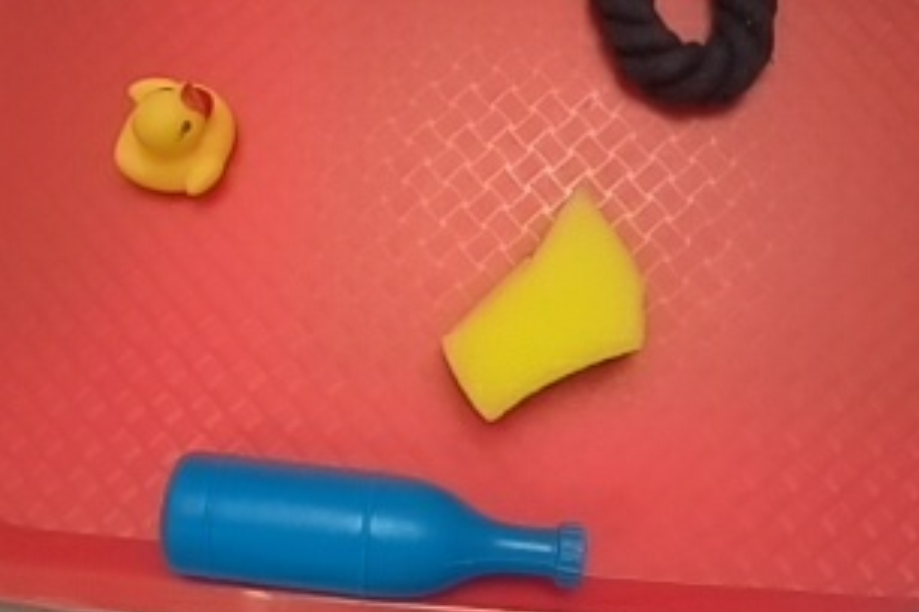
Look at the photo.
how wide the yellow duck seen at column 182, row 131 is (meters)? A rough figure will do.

0.03 m.

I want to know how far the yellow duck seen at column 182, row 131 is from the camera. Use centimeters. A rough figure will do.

28 cm.

